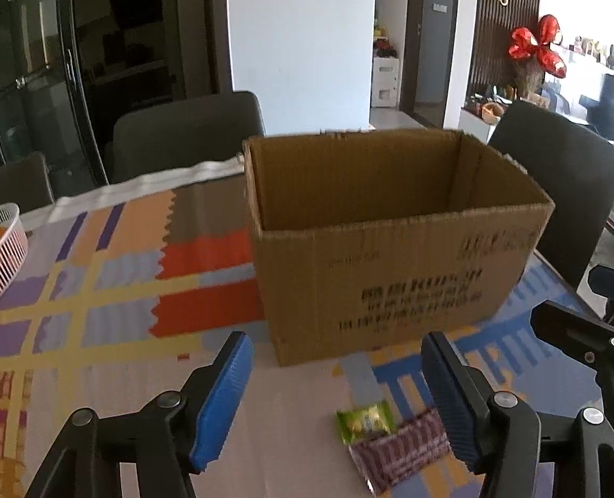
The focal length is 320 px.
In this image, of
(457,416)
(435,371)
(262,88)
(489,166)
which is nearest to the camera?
(457,416)

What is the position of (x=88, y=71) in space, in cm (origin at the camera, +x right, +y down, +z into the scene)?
(-239.9, -189.5, 248.6)

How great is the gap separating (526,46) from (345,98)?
68.74 inches

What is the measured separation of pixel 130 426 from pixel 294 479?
18.2 centimetres

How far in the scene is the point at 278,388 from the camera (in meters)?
0.257

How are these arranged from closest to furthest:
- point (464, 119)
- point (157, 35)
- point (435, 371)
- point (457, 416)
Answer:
point (457, 416), point (435, 371), point (464, 119), point (157, 35)

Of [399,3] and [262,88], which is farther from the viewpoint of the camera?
[399,3]

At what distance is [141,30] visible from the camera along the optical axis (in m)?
2.406

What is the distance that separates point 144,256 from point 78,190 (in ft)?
4.848

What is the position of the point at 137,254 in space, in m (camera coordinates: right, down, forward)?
(-0.237, 0.006, 0.404)

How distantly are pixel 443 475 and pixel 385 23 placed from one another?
4.082 m

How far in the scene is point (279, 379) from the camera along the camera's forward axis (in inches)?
10.37

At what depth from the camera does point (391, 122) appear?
2949mm

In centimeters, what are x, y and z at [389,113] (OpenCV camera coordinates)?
(87.0, -147.5, 318.6)

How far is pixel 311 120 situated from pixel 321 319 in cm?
127.1

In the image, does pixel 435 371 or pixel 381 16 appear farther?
pixel 381 16

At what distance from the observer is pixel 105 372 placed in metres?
0.265

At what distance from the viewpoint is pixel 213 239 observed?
41.9cm

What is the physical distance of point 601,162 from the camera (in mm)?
462

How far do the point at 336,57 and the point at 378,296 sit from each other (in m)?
1.263

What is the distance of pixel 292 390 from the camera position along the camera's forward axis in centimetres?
25.5

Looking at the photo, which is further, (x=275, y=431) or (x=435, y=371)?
(x=275, y=431)

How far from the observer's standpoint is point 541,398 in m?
0.216
